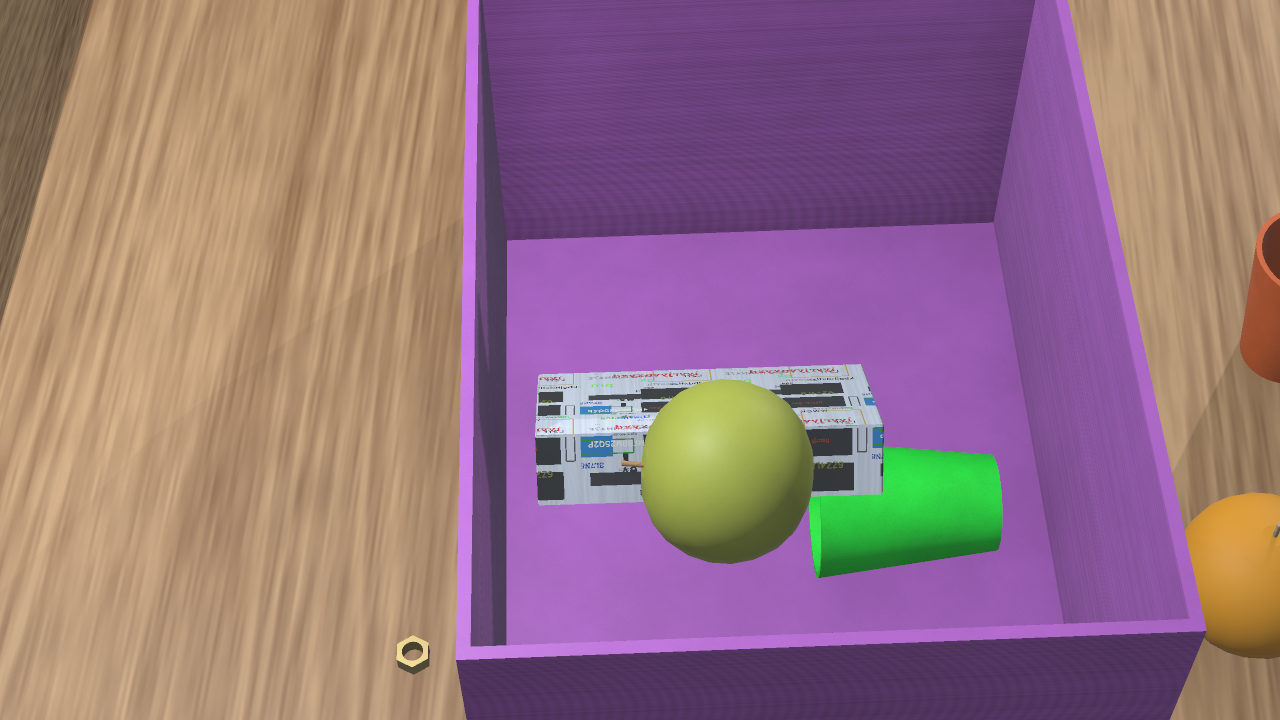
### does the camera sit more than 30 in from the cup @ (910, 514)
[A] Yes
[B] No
[A]

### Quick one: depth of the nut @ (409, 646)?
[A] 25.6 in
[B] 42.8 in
[B]

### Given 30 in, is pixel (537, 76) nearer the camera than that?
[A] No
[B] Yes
[A]

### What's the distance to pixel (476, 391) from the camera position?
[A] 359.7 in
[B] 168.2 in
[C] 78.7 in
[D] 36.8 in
[D]

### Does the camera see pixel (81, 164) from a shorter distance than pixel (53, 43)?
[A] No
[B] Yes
[B]

